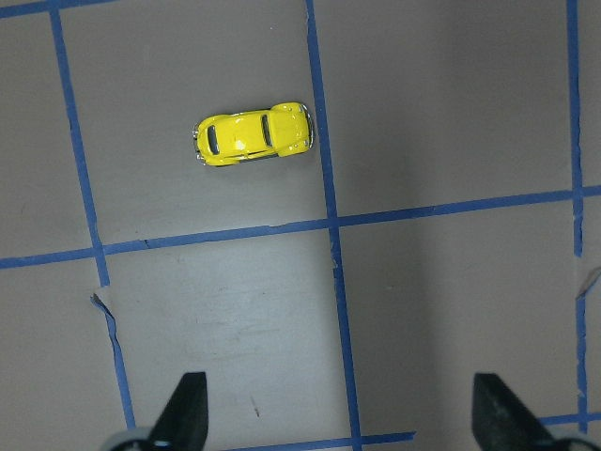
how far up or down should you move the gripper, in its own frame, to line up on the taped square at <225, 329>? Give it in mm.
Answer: down: 81 millimetres
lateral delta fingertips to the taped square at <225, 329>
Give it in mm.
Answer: left: 94 millimetres
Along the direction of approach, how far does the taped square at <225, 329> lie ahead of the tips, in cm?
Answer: 29.0 centimetres
